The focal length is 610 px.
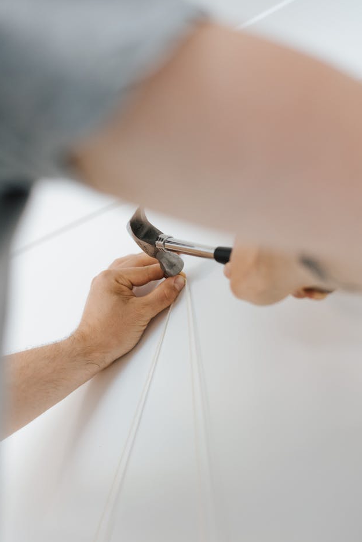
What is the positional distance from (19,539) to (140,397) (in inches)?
12.8

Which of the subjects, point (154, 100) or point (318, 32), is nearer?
point (154, 100)

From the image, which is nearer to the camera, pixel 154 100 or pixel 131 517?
pixel 154 100

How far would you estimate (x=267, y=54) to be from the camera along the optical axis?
36 centimetres

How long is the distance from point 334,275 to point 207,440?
40 cm

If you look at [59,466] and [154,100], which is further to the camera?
[59,466]

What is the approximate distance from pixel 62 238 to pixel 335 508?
3.32 ft

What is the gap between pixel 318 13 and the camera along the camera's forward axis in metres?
1.23

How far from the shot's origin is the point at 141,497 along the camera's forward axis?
894 millimetres

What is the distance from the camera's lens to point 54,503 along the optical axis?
1.03 m

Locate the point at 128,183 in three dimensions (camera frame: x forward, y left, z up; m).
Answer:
(0.38, 0.03, 0.06)

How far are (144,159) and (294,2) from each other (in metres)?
1.10

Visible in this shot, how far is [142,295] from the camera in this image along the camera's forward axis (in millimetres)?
1158

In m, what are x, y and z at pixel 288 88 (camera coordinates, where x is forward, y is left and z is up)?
(0.36, -0.06, 0.11)

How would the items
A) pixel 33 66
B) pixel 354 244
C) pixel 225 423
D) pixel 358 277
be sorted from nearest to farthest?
pixel 33 66 → pixel 354 244 → pixel 358 277 → pixel 225 423

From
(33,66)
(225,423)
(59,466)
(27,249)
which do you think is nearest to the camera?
(33,66)

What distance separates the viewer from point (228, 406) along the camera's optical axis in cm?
89

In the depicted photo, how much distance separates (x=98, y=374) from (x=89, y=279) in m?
0.27

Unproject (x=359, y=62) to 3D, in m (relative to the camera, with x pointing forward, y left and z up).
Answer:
(1.09, -0.32, 0.37)

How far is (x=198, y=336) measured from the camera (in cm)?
101

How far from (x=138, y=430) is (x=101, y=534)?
0.17 meters

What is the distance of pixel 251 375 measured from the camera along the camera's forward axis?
2.94 ft

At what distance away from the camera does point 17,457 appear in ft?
3.91
